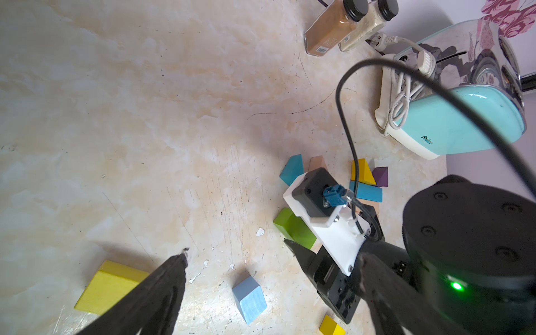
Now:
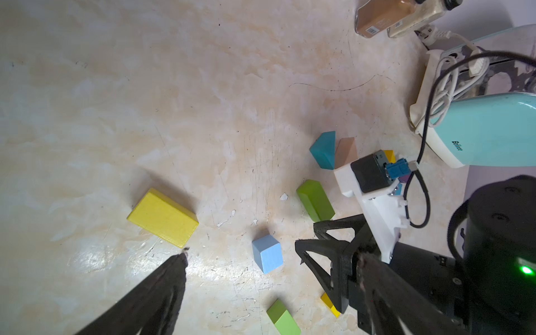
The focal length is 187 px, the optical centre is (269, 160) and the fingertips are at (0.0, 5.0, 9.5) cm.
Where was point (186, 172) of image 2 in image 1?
[145, 233]
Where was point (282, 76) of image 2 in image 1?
[238, 110]
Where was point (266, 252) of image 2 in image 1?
[246, 299]
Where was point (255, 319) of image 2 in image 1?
out of view
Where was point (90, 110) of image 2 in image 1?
[23, 194]
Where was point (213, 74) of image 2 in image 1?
[163, 125]
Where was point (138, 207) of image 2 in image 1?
[88, 290]
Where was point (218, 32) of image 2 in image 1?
[163, 83]
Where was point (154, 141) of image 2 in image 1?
[104, 209]
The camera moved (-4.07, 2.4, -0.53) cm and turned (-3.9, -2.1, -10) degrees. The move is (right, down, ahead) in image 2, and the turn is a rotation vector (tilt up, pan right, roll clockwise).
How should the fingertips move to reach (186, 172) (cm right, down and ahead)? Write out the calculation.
In image 1: (145, 233)
Lens distortion: small
Without the rotation = (145, 233) rotated by (3.9, 2.1, 10) degrees = (148, 196)
Disparity in x = 148 - 186 = -38 px
Pixels from centre = 148 - 269 = -121 px
Depth = (focal length * move right - pixels from centre * move ahead) / disparity = (187 * (-4.07) - (-121) * (-0.53)) / (-38) = (-761.09 - 64.13) / (-38) = -825.22 / (-38) = 21.7 cm
Right of the camera = (x - centre x) * depth / focal length = (186 - 269) * 21.7 / 187 = -9.6 cm
Down from the camera = (y - centre y) * depth / focal length = (172 - 160) * 21.7 / 187 = 1.4 cm
Offset = (right, down, depth) - fingertips = (-9.6, 1.4, 21.7) - (0.0, 5.0, 9.5) = (-9.6, -3.6, 12.2) cm
Between the fingers? no
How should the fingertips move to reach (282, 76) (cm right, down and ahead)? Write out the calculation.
In image 1: (238, 110)
Lens distortion: small
Without the rotation = (238, 110) rotated by (3.9, 2.1, 10) degrees = (255, 92)
Disparity in x = 255 - 282 = -27 px
Pixels from centre = 255 - 269 = -14 px
Depth = (focal length * move right - pixels from centre * move ahead) / disparity = (187 * (-4.07) - (-14) * (-0.53)) / (-27) = (-761.09 - 7.42) / (-27) = -768.51 / (-27) = 28.5 cm
Right of the camera: about 2.0 cm
Down from the camera: about -12.0 cm
Offset = (right, down, depth) - fingertips = (2.0, -12.0, 28.5) - (0.0, 5.0, 9.5) = (2.0, -17.0, 19.0) cm
Between the fingers? no
